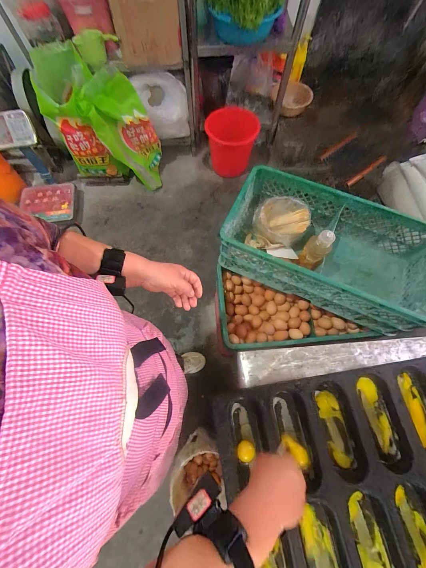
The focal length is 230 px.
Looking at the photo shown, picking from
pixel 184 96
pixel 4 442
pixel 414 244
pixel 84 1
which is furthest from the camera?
pixel 184 96

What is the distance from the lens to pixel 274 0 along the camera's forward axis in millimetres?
1222

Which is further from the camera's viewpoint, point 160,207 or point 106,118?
point 160,207

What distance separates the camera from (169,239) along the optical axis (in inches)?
61.54

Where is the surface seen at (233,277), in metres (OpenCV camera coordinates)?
(0.080, -0.027, 0.918)

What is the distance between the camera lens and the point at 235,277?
91.7 cm

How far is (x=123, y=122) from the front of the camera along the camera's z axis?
127.9 cm

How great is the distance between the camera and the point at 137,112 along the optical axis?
1275 millimetres

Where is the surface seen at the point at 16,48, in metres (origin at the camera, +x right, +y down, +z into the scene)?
(-1.019, -1.225, 1.222)

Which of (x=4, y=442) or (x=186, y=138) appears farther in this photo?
(x=186, y=138)

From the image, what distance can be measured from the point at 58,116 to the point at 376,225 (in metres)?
1.42

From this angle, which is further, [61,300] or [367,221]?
[367,221]

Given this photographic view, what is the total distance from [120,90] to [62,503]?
5.103 ft

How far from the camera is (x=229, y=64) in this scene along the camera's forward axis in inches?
53.06

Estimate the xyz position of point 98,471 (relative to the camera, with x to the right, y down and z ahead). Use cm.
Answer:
(-10.3, 17.0, 21.3)

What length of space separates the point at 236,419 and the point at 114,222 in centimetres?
147.5

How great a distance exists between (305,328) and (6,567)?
84.6 cm

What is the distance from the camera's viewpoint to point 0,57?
1.18 m

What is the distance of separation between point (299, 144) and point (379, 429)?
5.699ft

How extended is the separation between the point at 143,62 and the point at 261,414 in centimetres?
163.2

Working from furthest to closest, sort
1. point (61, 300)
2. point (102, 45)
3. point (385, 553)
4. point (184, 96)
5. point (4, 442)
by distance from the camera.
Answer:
point (184, 96)
point (102, 45)
point (385, 553)
point (61, 300)
point (4, 442)

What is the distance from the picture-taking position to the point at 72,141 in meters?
1.27

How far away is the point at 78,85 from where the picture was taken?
1053 mm
